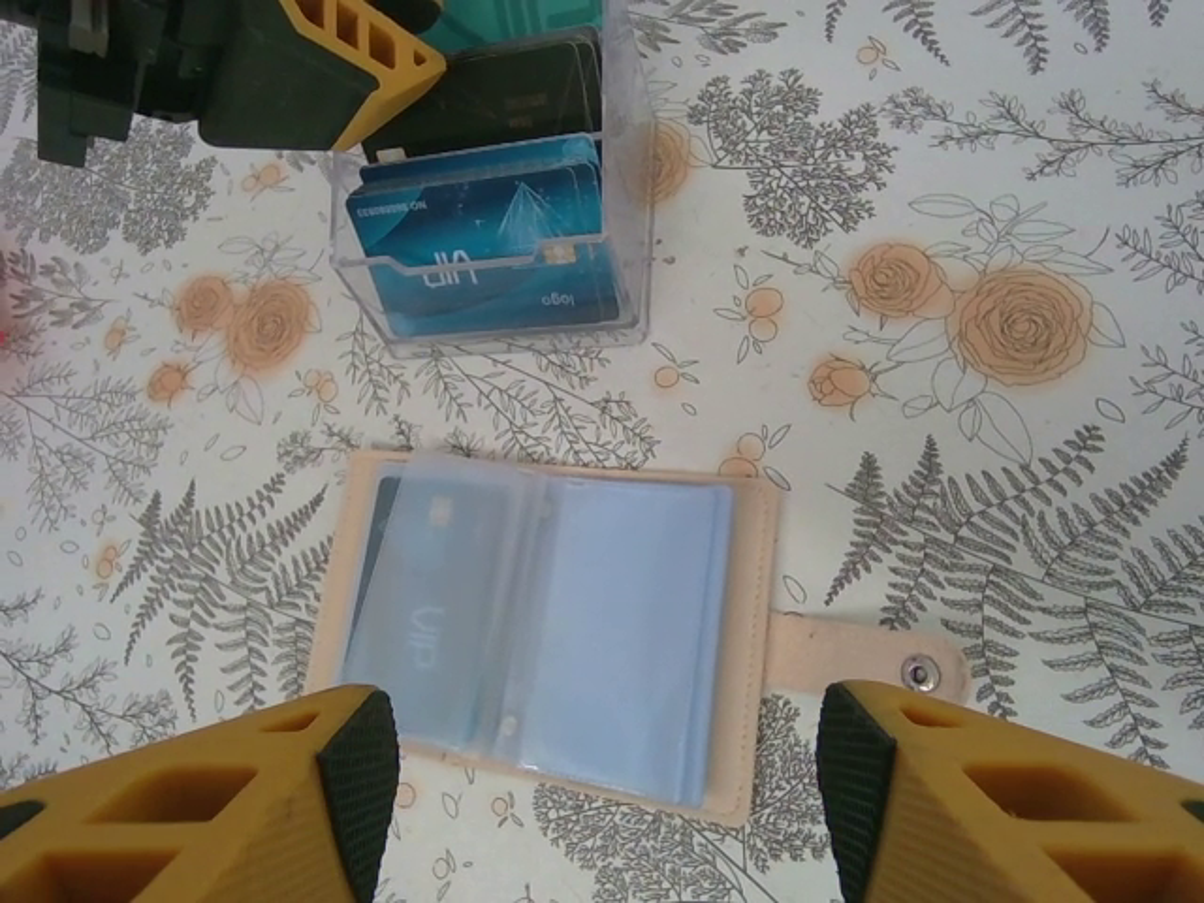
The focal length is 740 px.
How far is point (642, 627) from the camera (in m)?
0.235
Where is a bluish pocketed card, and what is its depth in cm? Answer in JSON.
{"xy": [441, 224], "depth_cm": 25.3}
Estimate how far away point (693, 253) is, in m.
0.270
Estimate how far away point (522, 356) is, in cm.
28.1
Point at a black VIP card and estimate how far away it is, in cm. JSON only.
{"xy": [499, 95], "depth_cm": 24.2}
